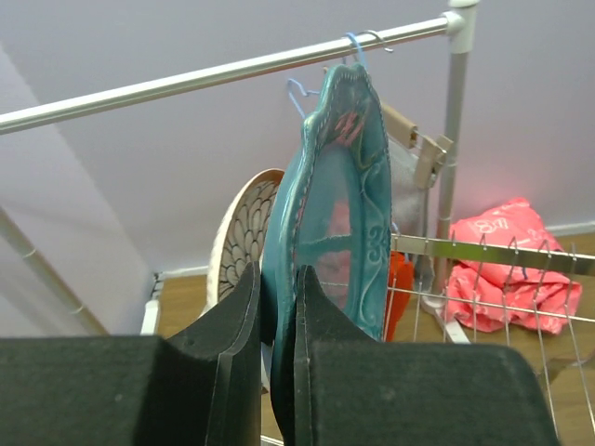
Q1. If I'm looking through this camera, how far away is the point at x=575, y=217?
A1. 35.3 inches.

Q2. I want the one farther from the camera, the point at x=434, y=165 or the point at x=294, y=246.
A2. The point at x=434, y=165.

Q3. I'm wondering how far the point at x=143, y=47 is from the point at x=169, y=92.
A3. 11.3 inches.

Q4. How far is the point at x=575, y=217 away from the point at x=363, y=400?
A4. 43.4 inches.

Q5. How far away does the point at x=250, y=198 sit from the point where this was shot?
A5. 12.3 inches.

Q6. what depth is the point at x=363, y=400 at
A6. 1.2 inches.

